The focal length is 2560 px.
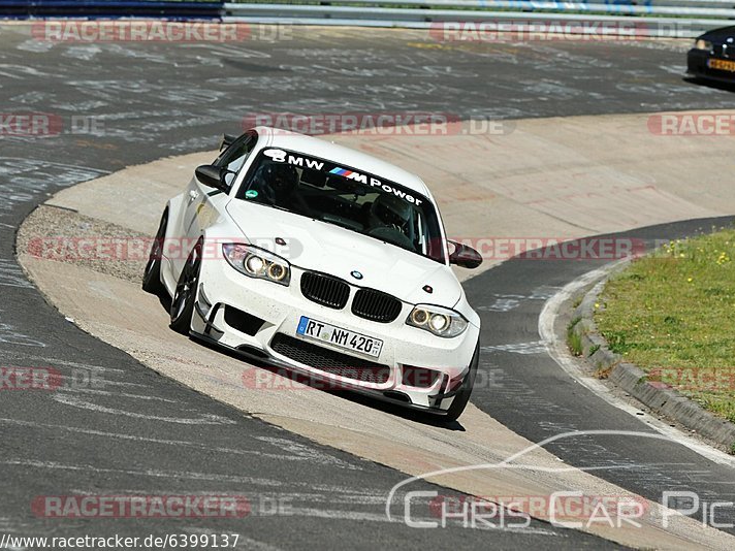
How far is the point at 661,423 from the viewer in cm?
2035

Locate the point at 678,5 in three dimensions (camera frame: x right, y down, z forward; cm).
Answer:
(791, -686, 6504)

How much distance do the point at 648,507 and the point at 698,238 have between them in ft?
64.2

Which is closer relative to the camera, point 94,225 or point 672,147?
point 94,225

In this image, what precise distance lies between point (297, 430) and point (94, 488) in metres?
3.25

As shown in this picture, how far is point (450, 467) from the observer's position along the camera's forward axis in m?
14.5

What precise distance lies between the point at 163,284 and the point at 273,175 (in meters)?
1.44

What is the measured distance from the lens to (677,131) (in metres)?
47.6

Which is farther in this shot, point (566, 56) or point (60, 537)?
point (566, 56)

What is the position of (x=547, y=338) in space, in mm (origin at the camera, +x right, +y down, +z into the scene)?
(1825, 643, 25932)

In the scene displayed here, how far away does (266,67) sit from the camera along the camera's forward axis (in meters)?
46.6

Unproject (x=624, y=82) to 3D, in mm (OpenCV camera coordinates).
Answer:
(5376, -4057, 53641)

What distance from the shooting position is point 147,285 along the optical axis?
21.1m

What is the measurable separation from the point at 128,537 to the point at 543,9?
51.7 meters

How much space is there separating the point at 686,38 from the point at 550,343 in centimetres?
4196

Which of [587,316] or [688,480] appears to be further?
[587,316]

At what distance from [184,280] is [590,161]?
25.5 m

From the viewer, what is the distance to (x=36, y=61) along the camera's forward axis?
41734 millimetres

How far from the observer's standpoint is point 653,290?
28522 mm

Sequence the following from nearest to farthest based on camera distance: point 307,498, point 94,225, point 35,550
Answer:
point 35,550 → point 307,498 → point 94,225

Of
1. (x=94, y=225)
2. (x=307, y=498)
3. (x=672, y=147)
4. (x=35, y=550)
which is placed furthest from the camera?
(x=672, y=147)

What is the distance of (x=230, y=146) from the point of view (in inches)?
853

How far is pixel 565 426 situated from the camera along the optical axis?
63.3ft
